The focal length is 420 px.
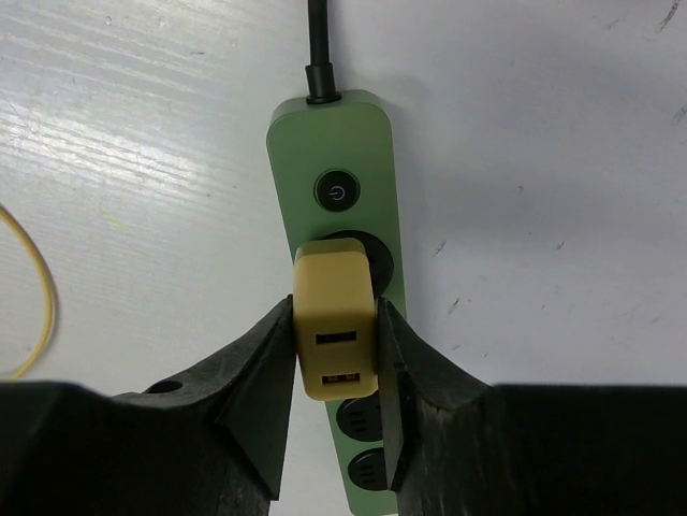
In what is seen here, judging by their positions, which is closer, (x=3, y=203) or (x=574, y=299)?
(x=3, y=203)

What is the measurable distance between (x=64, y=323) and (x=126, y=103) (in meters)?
0.120

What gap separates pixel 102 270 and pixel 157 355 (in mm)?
55

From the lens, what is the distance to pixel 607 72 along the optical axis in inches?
6.74

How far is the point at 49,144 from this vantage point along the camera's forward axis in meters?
0.169

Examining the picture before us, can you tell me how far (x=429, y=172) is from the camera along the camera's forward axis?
18.7 cm

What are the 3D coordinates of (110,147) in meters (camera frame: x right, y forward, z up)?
(-0.100, 0.172, 0.044)

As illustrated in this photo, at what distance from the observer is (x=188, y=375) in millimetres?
82

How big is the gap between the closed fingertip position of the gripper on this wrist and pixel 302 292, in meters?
0.019

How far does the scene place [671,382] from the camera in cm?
26.6

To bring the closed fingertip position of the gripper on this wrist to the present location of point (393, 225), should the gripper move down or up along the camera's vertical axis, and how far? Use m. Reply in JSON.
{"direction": "up", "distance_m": 0.030}

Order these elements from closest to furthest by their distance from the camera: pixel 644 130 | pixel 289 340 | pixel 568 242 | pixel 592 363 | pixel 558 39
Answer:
pixel 289 340, pixel 558 39, pixel 644 130, pixel 568 242, pixel 592 363

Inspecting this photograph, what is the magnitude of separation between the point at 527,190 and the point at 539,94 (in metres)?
0.043

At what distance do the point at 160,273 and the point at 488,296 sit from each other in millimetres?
166

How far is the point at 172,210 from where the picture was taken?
18.7 centimetres

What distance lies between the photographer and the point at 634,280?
0.736ft

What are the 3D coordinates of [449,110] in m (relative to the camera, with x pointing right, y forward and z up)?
(0.040, 0.174, 0.060)

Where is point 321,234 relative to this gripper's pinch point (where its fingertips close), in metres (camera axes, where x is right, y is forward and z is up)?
(-0.007, 0.016, 0.027)

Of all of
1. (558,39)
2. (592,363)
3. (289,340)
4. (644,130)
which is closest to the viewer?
(289,340)

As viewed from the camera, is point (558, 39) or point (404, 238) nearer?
point (558, 39)

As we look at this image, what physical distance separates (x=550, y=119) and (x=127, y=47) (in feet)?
0.560

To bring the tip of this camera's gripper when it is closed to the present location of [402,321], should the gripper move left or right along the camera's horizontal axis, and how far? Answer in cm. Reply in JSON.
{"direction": "right", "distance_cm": 1.9}

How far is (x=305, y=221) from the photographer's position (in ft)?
0.532

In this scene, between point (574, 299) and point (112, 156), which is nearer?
point (112, 156)

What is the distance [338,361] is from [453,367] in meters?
0.057

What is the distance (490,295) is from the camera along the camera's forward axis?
0.730ft

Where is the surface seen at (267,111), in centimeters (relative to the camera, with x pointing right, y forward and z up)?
(-3.4, 16.9, 5.8)
